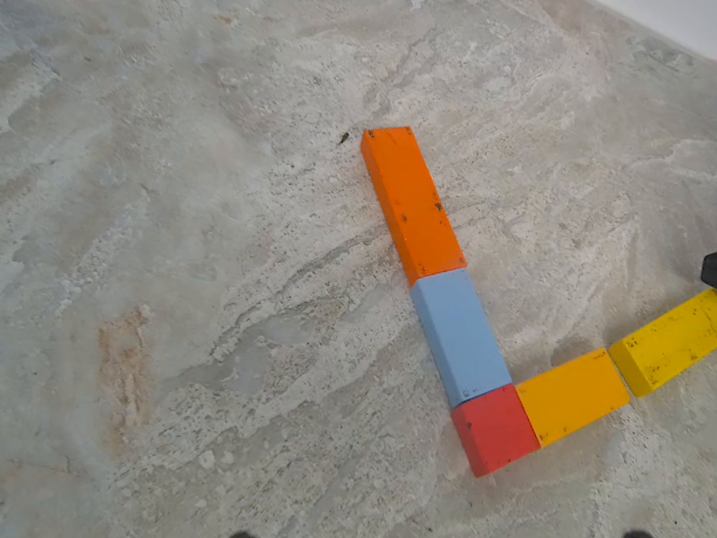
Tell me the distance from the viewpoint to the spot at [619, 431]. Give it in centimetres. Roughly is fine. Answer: Estimated at 25 centimetres.
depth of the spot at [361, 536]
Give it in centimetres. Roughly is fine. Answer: Roughly 21 centimetres.
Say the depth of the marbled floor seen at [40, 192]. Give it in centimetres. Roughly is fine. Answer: Depth: 26 centimetres.
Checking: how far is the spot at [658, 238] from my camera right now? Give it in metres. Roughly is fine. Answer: The depth is 0.31 metres.
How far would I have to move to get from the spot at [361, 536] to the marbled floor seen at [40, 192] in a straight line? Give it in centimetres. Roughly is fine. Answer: 20 centimetres or so.
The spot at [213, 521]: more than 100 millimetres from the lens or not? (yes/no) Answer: yes
